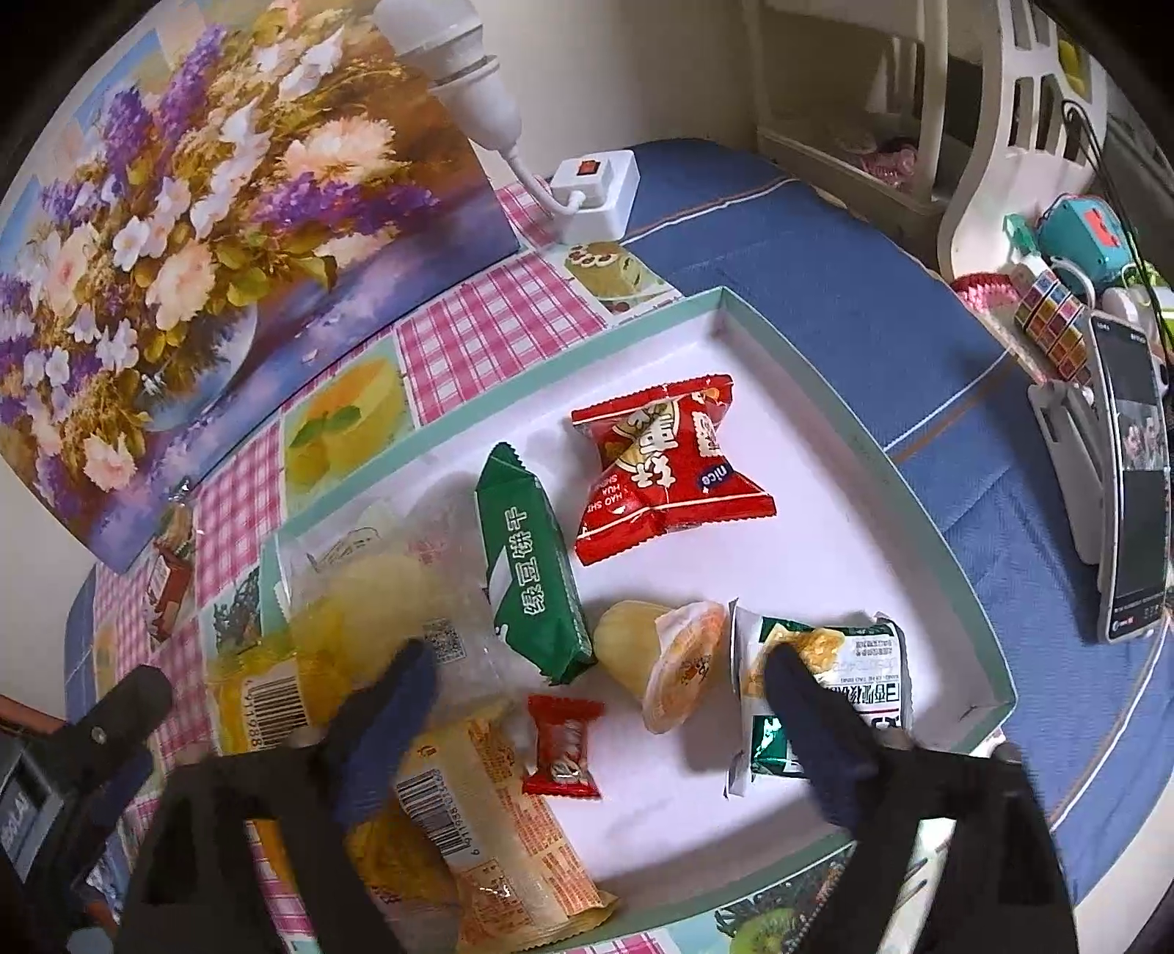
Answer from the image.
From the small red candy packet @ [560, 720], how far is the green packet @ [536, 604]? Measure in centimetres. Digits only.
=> 5
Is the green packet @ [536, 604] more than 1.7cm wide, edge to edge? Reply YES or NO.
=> YES
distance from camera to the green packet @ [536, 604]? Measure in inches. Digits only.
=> 6
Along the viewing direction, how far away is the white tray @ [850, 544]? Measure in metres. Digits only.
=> 0.17
